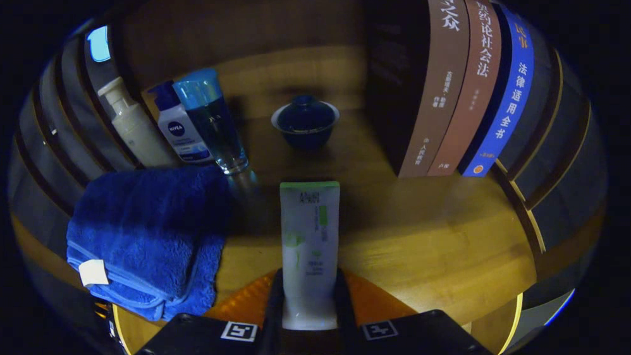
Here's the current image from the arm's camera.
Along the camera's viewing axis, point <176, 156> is 244mm out.
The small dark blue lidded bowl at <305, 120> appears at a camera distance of 212mm.
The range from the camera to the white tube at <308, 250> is 110mm.
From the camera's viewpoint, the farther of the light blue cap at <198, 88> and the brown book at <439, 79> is the light blue cap.
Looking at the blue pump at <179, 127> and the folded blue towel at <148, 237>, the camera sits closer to the folded blue towel.
